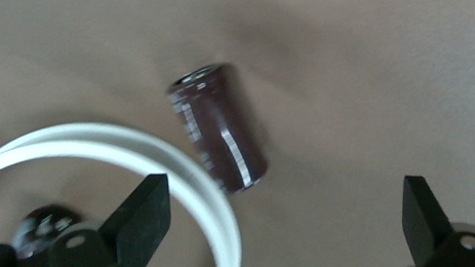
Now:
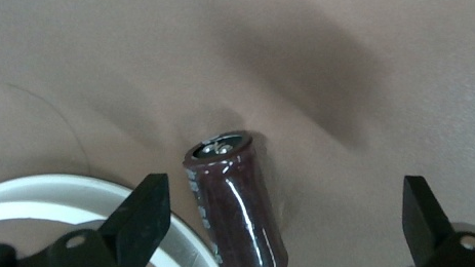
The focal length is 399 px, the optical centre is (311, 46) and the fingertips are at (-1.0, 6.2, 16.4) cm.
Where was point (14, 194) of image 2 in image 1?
[34, 141]
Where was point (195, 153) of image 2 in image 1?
[177, 83]
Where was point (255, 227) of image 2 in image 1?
[236, 136]
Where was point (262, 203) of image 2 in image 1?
[239, 118]
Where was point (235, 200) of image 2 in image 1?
[215, 115]
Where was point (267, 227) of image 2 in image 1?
[245, 140]
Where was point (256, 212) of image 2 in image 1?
[235, 126]
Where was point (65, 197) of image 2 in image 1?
[76, 137]
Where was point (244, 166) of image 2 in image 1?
[219, 89]
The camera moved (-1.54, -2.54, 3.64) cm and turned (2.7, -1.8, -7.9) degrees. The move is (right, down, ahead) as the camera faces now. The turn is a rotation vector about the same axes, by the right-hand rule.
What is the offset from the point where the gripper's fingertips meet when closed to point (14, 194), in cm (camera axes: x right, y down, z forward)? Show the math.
Match in image 1: (34, 141)
Lens distortion: small
Corrected for the turn = (34, 141) rotated by (-2.7, 1.8, 7.9) degrees = (38, 121)
Parallax in y = 121 - 194 = -73 px
Pixels from centre = 121 - 46 = 75 px
Depth = (focal length * move down - pixels from centre * move ahead) / parallax = (399 * (-2.54) - 75 * 3.64) / (-73) = (-1013.46 - 273) / (-73) = -1286.46 / (-73) = 17.6 cm
Right of the camera = (x - centre x) * depth / focal length = (14 - 311) * 17.6 / 399 = -13.1 cm
Down from the camera = (y - centre y) * depth / focal length = (194 - 46) * 17.6 / 399 = 6.5 cm
Offset = (right, down, depth) - fingertips = (-13.1, 6.5, 17.6) - (-1.0, 6.2, 16.4) = (-12.1, 0.3, 1.2) cm
Between the fingers? no
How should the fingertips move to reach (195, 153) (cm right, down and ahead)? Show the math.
Match in image 1: (177, 83)
Lens distortion: small
Corrected for the turn = (177, 83) rotated by (-2.7, 1.8, 7.9) degrees = (185, 84)
Parallax in y = 84 - 153 = -69 px
Pixels from centre = 84 - 46 = 38 px
Depth = (focal length * move down - pixels from centre * move ahead) / parallax = (399 * (-2.54) - 38 * 3.64) / (-69) = (-1013.46 - 138.32) / (-69) = -1151.78 / (-69) = 16.7 cm
Right of the camera = (x - centre x) * depth / focal length = (195 - 311) * 16.7 / 399 = -4.9 cm
Down from the camera = (y - centre y) * depth / focal length = (153 - 46) * 16.7 / 399 = 4.5 cm
Offset = (right, down, depth) - fingertips = (-4.9, 4.5, 16.7) - (-1.0, 6.2, 16.4) = (-3.9, -1.7, 0.3) cm
Between the fingers? maybe
